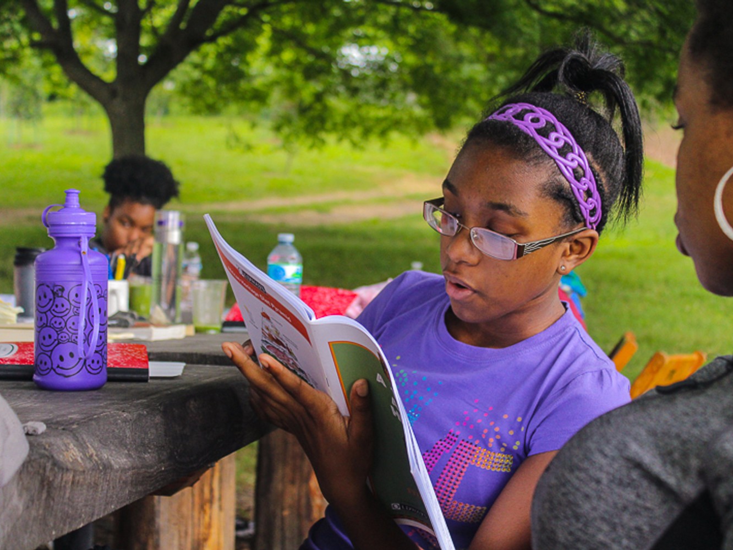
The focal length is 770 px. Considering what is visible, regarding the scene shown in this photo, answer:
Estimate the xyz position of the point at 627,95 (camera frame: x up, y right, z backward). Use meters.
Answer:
(0.37, 0.55, -1.61)

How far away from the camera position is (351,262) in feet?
36.9

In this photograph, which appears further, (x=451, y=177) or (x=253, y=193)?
(x=253, y=193)

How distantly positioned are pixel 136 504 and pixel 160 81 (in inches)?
217

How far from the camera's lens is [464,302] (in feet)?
4.86

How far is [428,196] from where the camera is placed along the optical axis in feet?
45.2

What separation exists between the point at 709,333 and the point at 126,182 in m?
8.34

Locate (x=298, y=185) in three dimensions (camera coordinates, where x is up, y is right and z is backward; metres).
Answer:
(1.74, -1.32, -15.03)

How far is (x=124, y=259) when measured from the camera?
112 inches

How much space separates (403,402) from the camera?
151 centimetres

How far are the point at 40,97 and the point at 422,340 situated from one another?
44.9ft

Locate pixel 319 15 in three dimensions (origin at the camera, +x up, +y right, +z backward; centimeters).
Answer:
(265, -47, -788)

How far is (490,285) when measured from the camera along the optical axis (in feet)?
4.80

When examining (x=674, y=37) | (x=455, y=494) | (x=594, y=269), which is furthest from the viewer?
(x=594, y=269)

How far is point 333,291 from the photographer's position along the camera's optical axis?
279 centimetres

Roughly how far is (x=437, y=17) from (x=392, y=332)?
6816 millimetres

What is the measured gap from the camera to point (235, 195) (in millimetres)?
14811

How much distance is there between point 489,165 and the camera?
1452mm

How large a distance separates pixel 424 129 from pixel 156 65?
342cm

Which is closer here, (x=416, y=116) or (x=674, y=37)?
(x=674, y=37)

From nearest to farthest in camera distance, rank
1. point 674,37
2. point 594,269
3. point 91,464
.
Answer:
point 91,464, point 674,37, point 594,269

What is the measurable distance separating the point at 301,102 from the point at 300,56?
2.57 ft

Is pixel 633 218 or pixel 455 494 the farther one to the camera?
pixel 633 218
